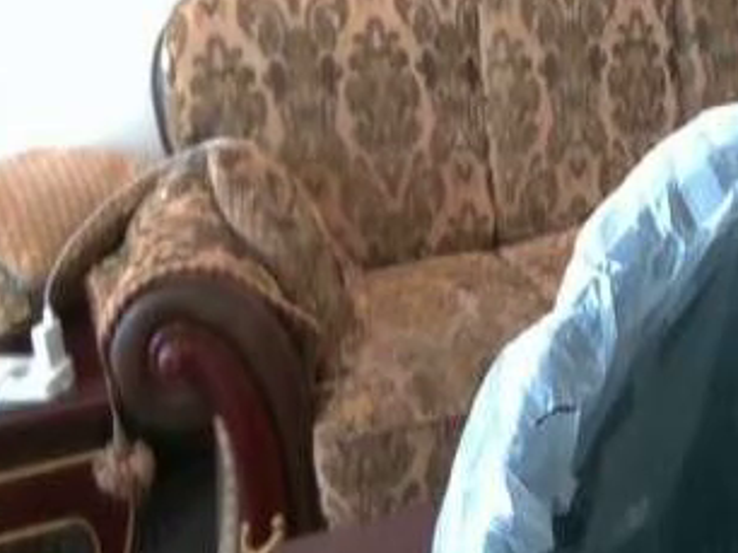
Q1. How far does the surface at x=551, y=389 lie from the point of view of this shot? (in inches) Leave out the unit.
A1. 7.1

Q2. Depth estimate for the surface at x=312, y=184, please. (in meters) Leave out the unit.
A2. 1.848

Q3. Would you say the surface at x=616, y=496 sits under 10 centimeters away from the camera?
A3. No

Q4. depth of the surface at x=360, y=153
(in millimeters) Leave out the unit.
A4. 1869

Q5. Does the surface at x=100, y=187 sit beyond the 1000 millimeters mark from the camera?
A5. Yes

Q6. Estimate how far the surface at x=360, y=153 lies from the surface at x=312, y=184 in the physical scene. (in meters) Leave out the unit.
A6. 0.127

